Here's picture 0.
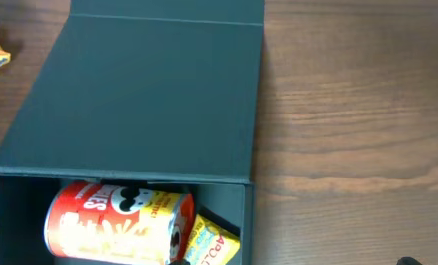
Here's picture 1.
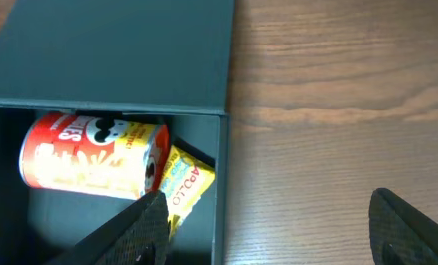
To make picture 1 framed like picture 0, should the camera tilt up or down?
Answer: Up.
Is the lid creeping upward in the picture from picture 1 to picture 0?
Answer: No.
